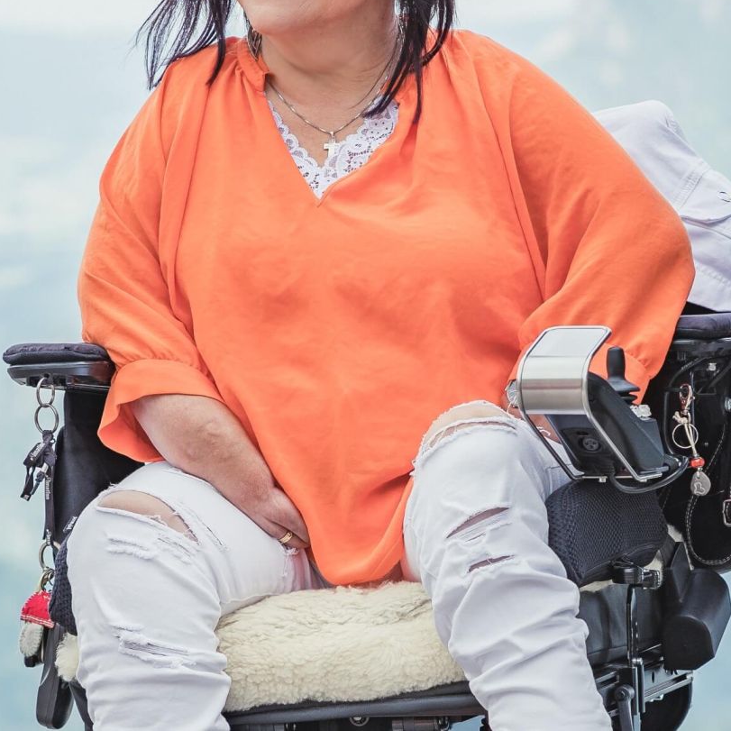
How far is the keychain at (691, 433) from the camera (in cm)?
317.8
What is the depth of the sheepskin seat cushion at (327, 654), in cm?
306.6
